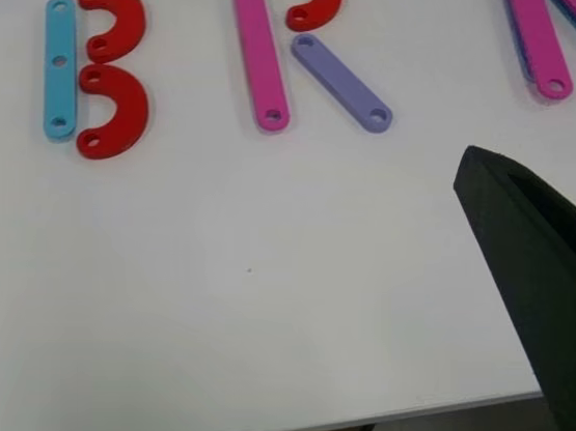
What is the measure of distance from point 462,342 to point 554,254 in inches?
10.24

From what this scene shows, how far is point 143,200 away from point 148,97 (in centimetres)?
7.3

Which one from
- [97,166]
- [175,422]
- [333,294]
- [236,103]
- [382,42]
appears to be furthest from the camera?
[382,42]

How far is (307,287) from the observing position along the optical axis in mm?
359

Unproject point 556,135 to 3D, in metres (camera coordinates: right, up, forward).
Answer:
(0.149, 0.046, 0.417)

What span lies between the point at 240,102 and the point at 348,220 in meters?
0.100

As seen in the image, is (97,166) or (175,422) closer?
(175,422)

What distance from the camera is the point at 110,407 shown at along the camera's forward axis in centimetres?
31.9

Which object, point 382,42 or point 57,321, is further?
point 382,42

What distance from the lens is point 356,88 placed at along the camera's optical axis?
1.370 ft

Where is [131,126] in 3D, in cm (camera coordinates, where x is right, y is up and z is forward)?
(-9.4, 5.3, 39.1)

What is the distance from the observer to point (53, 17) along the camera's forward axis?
0.421 metres

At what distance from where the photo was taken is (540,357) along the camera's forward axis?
0.109 metres

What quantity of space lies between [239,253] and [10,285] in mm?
125

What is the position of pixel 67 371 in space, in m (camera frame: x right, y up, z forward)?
(-0.110, -0.079, 0.325)

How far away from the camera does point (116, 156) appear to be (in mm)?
387

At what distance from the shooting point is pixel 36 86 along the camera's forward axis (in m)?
0.407

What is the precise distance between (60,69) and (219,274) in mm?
167

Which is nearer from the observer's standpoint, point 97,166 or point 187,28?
point 97,166

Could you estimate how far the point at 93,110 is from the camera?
0.401 meters

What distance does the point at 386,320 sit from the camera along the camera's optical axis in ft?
1.163

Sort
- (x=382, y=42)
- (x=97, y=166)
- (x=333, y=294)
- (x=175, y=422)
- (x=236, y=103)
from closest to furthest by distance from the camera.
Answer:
1. (x=175, y=422)
2. (x=333, y=294)
3. (x=97, y=166)
4. (x=236, y=103)
5. (x=382, y=42)

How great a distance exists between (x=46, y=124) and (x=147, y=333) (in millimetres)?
143
